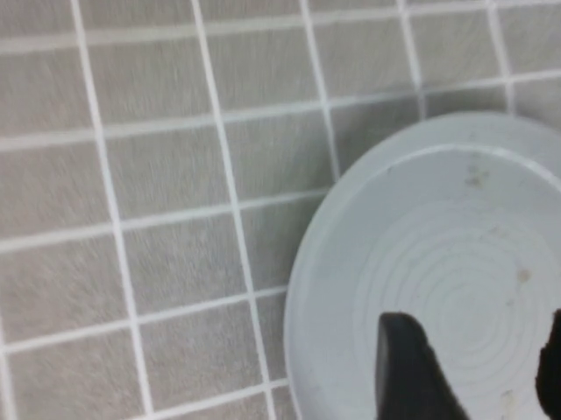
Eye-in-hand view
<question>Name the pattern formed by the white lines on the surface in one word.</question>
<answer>grid</answer>
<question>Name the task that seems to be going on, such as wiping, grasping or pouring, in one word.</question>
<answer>grasping</answer>
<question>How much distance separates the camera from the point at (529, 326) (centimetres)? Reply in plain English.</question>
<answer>It's 28.1 centimetres away.</answer>
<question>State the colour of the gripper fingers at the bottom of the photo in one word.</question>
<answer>black</answer>
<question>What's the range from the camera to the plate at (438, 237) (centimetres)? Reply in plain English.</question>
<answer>Approximately 26.9 centimetres.</answer>
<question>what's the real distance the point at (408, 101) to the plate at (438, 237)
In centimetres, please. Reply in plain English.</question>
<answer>Looks like 7.0 centimetres.</answer>
